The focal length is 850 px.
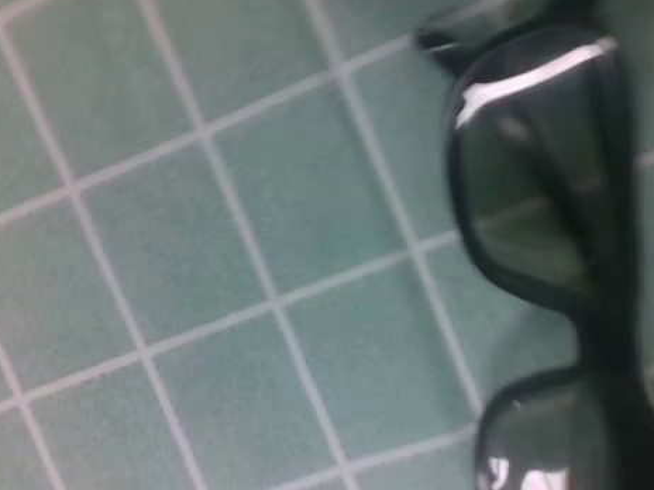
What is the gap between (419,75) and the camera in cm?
22.0

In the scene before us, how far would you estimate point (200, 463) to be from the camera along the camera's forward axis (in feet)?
0.801

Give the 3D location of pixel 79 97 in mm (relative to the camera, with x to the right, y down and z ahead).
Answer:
(-68, -40, 240)

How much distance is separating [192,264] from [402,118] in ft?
0.231

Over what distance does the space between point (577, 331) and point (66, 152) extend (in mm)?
147

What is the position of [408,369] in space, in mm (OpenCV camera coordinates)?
(22, 34, 228)

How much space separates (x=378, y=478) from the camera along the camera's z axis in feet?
0.764

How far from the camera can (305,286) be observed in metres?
0.232

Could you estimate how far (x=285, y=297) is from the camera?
0.766ft

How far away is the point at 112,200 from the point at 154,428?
0.066 metres

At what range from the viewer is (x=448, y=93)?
0.219 meters

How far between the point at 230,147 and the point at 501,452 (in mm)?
109

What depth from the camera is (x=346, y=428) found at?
0.766ft

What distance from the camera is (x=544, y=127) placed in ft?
0.704

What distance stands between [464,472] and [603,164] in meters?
0.089

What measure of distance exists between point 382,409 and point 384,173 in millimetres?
64

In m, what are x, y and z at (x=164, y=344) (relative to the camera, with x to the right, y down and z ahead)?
(-0.046, 0.028, 0.243)

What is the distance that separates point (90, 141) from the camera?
24.1cm
